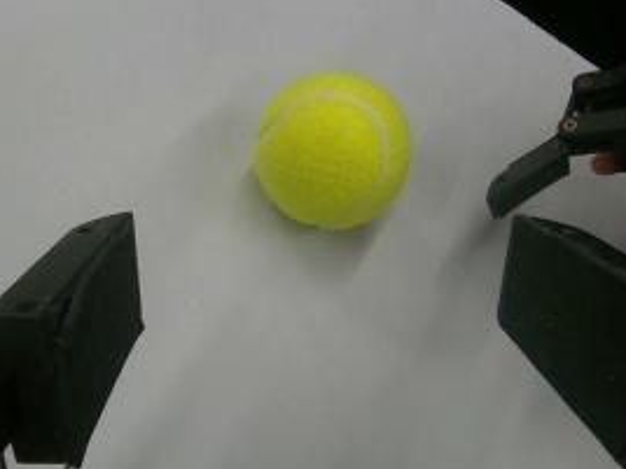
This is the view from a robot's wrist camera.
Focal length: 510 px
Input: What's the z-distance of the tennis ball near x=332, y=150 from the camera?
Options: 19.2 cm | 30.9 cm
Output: 19.2 cm
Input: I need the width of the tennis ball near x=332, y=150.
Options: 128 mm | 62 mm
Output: 62 mm
